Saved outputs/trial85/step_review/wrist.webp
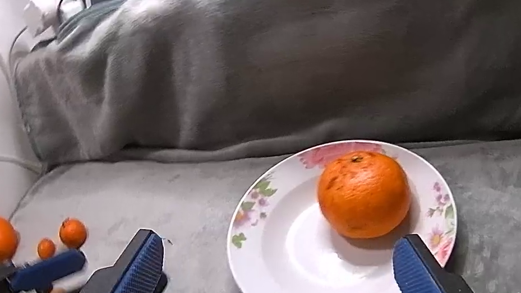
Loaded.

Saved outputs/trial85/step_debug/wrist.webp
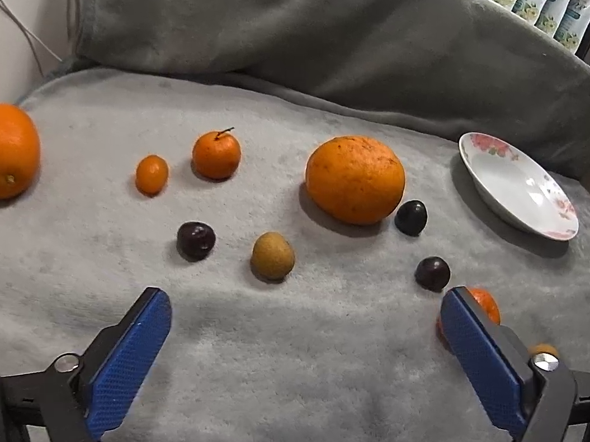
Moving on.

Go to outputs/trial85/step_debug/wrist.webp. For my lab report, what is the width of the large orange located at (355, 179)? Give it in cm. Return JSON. {"result_cm": 7.1}
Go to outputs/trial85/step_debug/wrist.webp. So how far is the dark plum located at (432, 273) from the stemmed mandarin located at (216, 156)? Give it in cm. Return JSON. {"result_cm": 17.4}
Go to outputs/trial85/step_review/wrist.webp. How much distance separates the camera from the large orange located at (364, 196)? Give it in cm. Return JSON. {"result_cm": 23.2}
